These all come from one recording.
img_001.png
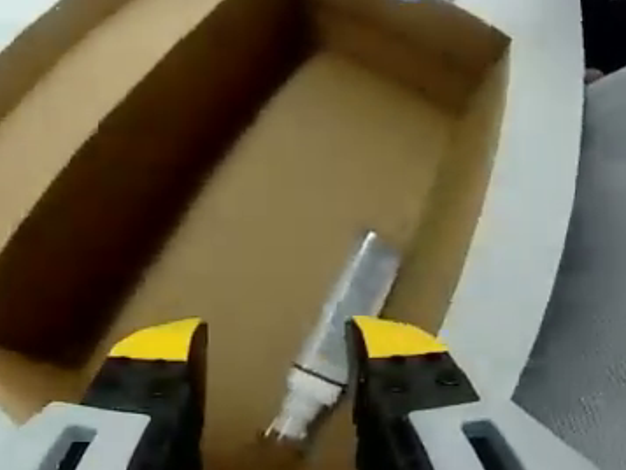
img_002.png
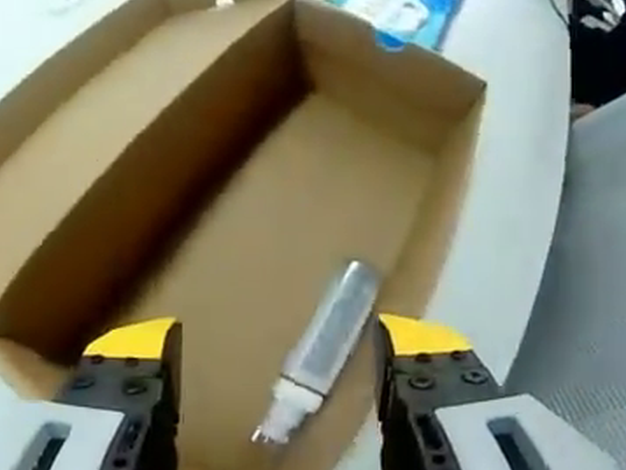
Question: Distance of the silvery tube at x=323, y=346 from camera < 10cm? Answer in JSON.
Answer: {"value": false}

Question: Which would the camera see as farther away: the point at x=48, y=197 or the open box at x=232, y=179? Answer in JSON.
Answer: {"value": "open box at x=232, y=179"}

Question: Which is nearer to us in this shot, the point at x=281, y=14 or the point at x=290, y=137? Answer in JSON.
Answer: {"value": "point at x=281, y=14"}

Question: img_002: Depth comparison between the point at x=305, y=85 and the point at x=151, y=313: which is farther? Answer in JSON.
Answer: {"value": "point at x=305, y=85"}

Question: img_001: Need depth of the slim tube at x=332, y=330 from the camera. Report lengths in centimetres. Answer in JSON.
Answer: {"value_cm": 17.8}

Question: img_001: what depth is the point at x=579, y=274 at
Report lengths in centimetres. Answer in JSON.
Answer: {"value_cm": 24.3}

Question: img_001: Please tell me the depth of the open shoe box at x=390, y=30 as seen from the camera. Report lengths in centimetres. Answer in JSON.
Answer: {"value_cm": 21.6}

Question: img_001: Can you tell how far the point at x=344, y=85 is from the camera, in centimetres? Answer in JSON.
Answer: {"value_cm": 25.4}

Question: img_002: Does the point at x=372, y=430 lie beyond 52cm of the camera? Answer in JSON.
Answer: {"value": false}

